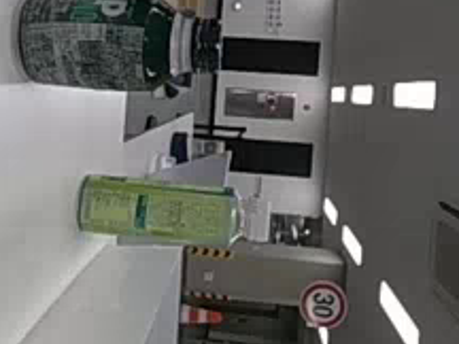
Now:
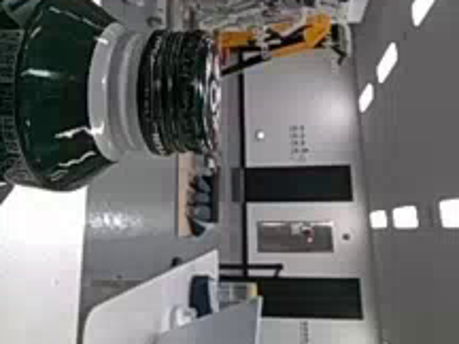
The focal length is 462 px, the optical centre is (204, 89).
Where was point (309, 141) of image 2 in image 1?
[284, 15]
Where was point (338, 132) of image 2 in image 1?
[314, 10]
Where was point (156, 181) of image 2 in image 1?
hidden
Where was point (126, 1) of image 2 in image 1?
out of view
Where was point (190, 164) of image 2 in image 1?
hidden
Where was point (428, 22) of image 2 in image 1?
out of view
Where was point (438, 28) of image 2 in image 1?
out of view
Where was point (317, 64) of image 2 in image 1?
out of view
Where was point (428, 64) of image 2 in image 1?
out of view
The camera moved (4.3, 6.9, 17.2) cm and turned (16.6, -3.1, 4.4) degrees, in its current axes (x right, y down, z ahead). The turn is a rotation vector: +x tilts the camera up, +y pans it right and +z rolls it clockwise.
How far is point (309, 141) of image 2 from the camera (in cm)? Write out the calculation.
Match in image 1: (284, 15)
Lens distortion: small
With the camera's turn undone = (284, 15) rotated by (-16.6, 3.1, -4.4) degrees = (309, 143)
Disparity in y = 143 − 141 = 2 px, too small to triangulate
Depth by eye ≈ 812.6 cm
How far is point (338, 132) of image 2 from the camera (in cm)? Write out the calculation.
Match in image 1: (314, 10)
Lens distortion: small
With the camera's turn undone = (314, 10) rotated by (-16.6, 3.1, -4.4) degrees = (338, 135)
Disparity in y = 135 − 132 = 3 px, too small to triangulate
Depth by eye ≈ 808.2 cm
